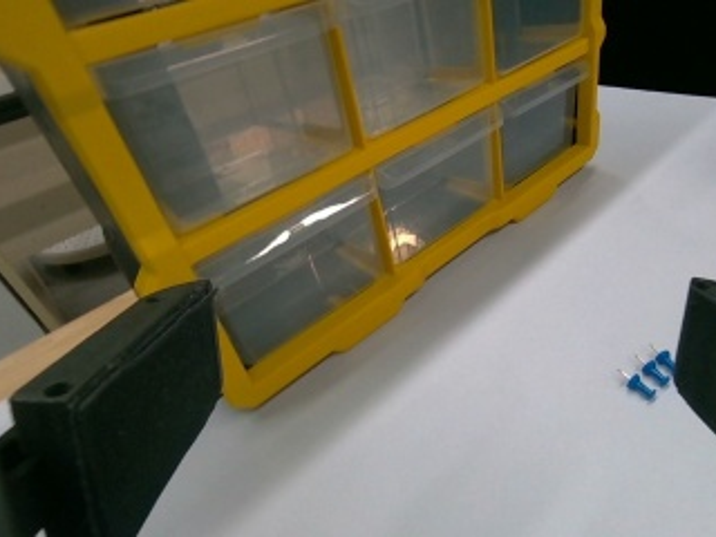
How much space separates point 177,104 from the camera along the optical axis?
219 mm

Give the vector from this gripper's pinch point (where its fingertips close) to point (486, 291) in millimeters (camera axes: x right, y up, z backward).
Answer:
(73, -10, -229)

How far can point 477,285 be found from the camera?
1.144ft

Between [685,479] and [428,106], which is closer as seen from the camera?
[685,479]

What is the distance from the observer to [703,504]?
198 mm

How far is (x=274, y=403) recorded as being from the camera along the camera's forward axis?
11.93 inches

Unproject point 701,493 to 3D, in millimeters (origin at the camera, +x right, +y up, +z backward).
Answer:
(152, -100, -202)

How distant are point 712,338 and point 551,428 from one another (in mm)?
187

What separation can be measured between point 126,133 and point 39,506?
7.15 inches

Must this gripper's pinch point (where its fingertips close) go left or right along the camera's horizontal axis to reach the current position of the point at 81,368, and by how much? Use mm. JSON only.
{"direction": "left", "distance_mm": 55}

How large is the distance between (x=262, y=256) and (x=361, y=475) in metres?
0.126

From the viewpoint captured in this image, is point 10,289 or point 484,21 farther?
point 10,289

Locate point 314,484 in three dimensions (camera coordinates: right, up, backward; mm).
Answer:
(-22, -111, -252)

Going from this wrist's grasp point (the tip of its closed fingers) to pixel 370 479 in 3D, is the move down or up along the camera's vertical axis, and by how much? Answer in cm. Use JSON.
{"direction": "down", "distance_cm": 10.1}

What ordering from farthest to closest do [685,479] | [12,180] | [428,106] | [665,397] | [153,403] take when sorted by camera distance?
[12,180] → [428,106] → [665,397] → [685,479] → [153,403]

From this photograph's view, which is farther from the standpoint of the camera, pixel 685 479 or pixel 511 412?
pixel 511 412

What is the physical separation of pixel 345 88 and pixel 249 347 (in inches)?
6.28

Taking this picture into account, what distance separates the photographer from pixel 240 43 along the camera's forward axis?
0.722 feet

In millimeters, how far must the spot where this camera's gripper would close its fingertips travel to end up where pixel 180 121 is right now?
165

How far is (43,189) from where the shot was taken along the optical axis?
1.209 m

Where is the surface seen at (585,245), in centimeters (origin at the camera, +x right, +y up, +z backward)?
(17.4, 1.8, -35.9)

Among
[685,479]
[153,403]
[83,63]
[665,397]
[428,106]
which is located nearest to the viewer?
[153,403]

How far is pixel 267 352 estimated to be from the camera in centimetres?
30.2

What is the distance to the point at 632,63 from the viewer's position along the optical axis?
1.150 metres

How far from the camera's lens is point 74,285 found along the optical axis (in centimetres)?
140.6

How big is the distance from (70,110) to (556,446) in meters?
0.259

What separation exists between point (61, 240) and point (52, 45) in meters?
1.274
